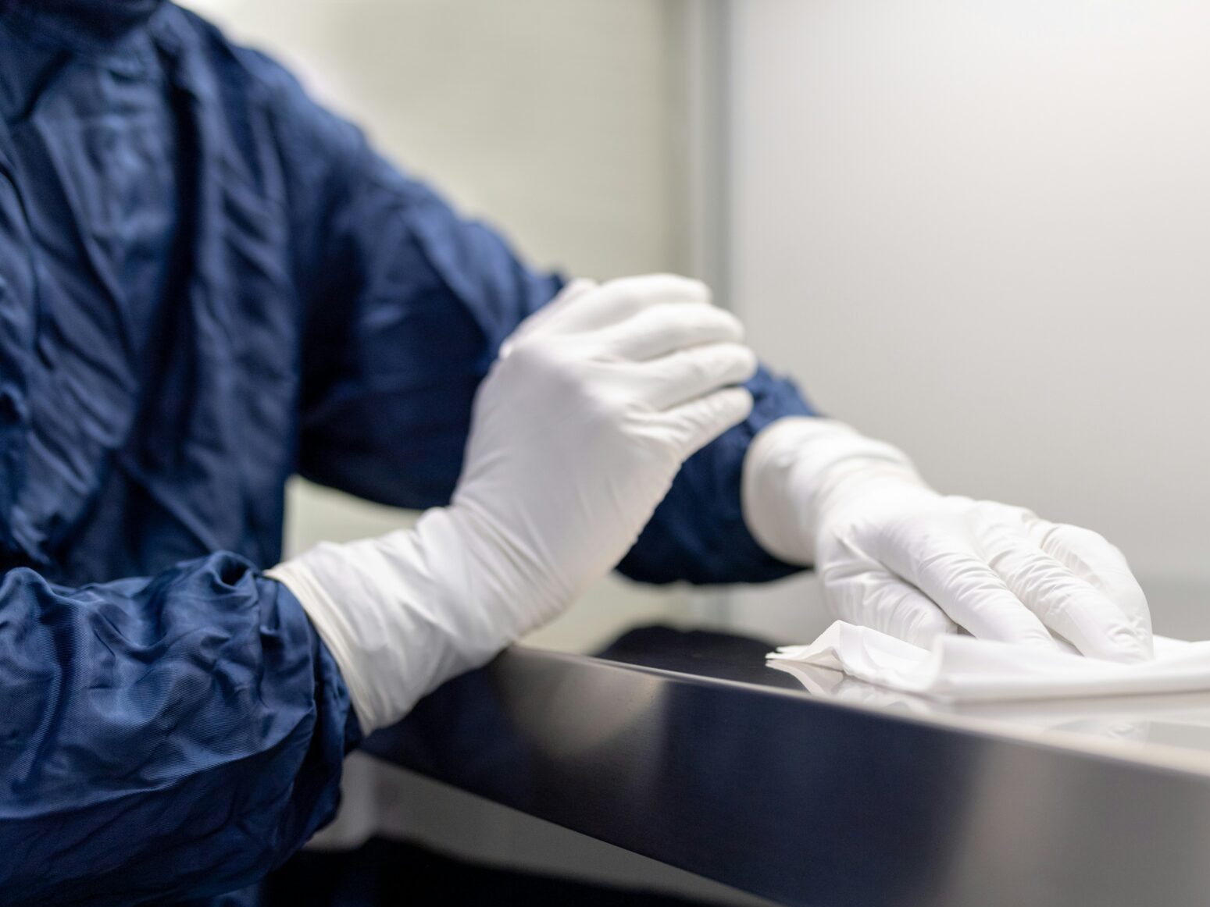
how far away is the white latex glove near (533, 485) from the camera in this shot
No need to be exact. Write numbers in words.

Five hundred forty-three millimetres

